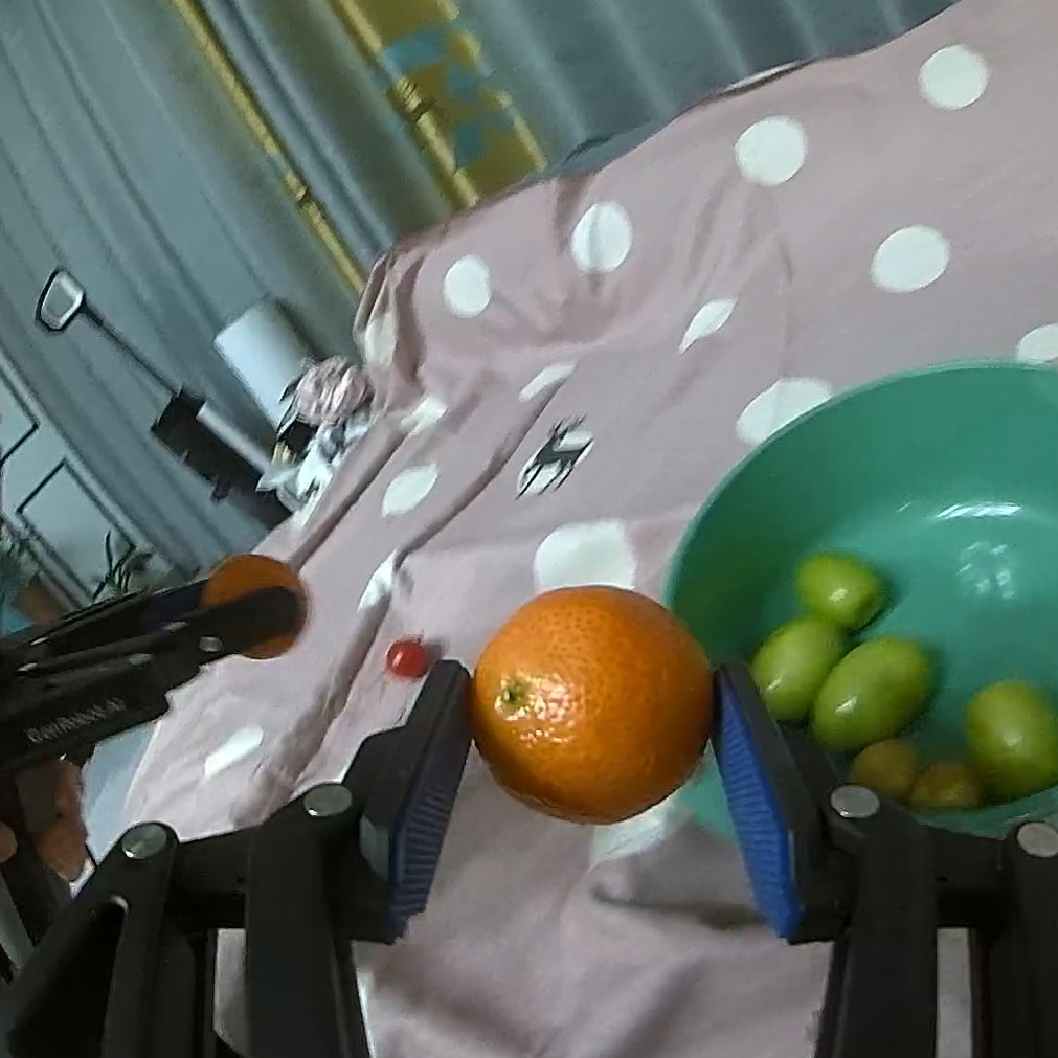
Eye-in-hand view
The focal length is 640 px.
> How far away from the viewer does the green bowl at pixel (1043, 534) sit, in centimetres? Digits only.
23.4
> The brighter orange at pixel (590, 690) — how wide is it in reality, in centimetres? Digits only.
4.2
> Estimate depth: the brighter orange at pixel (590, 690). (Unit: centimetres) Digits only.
10.1
